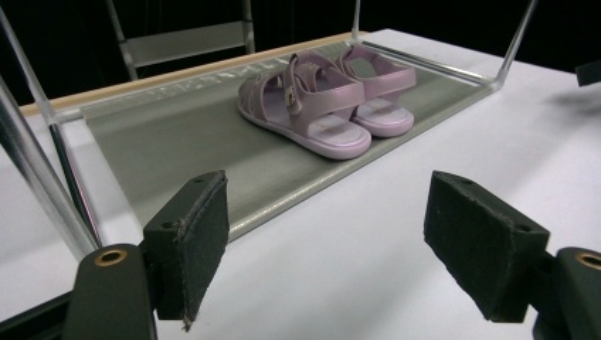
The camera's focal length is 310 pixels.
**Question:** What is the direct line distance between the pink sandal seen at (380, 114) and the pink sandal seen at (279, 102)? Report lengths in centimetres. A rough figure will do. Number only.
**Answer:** 10

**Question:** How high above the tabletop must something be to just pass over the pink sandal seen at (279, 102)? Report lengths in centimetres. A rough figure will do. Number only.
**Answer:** 6

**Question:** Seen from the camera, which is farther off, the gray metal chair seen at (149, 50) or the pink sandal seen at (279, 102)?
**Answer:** gray metal chair

